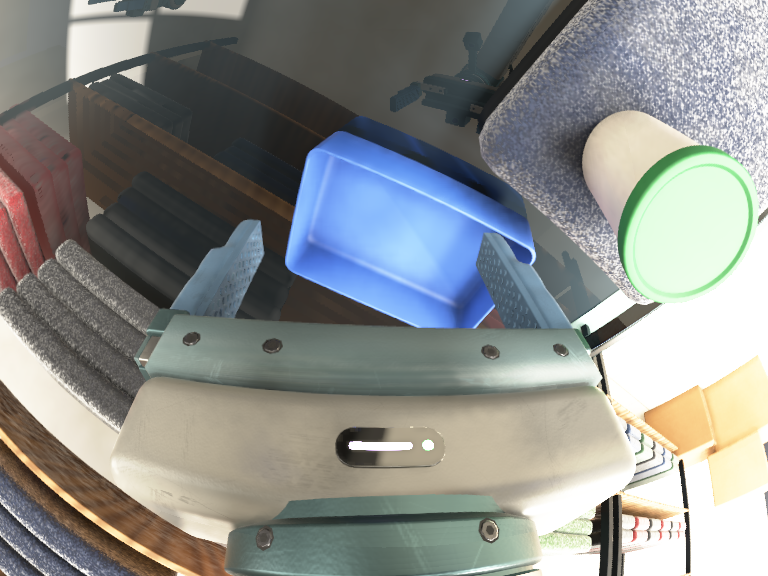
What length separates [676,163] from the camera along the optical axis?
87 millimetres

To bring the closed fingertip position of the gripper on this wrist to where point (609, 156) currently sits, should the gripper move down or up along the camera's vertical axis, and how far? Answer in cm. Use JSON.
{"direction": "up", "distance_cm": 4.8}

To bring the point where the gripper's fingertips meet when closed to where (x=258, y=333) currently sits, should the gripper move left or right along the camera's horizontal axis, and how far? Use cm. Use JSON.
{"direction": "left", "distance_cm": 2.4}

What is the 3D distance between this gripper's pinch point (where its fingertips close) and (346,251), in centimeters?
20.2

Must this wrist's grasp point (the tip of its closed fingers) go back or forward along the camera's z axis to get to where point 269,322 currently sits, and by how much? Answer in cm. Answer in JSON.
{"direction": "back", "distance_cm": 8.6}

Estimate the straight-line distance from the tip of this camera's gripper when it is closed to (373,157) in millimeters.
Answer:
117

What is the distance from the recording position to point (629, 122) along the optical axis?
134 mm

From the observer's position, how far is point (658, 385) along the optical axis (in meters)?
1.615

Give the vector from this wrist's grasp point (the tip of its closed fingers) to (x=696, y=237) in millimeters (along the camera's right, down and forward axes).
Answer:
(151, 0, -59)

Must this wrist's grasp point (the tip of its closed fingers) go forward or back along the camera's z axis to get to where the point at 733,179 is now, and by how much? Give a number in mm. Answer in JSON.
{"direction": "back", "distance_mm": 83}

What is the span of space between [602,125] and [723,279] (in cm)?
11.5

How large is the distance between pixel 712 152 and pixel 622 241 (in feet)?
0.196

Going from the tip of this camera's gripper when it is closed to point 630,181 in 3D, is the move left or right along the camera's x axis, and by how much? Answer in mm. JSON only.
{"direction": "right", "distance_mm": 119}

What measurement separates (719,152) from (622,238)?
0.062 meters

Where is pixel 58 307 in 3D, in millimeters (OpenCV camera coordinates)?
(-611, 37, 405)

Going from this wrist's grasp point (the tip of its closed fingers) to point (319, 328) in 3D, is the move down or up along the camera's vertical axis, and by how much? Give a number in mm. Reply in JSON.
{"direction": "down", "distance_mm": 33}

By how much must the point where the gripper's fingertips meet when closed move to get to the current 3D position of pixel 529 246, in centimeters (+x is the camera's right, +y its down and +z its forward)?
(12.1, -1.0, 8.1)

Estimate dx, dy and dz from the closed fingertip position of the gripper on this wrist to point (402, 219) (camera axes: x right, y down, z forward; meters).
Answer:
(0.024, -0.044, 0.154)

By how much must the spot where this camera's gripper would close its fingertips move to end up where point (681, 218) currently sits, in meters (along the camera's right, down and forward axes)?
(0.136, -0.008, -0.061)

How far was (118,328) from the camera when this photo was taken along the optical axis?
1.536ft
